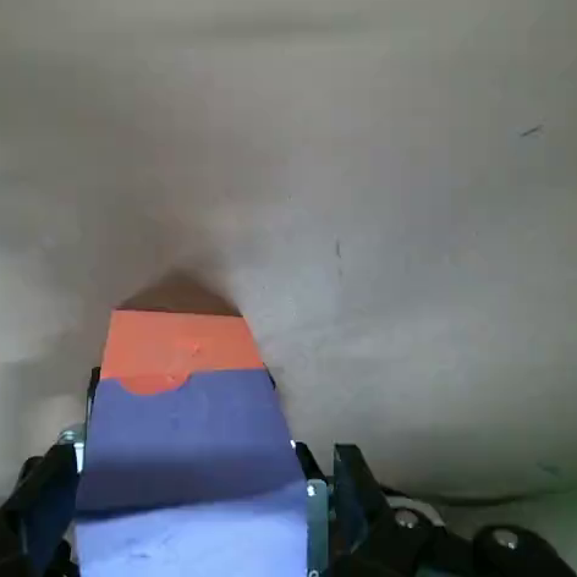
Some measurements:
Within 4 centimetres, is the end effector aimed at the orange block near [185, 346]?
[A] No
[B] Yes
B
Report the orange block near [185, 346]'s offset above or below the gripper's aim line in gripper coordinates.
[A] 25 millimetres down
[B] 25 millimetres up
B
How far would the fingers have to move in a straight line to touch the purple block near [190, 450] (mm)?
23 millimetres
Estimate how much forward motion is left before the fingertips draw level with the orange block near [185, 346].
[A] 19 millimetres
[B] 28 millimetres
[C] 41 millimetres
C
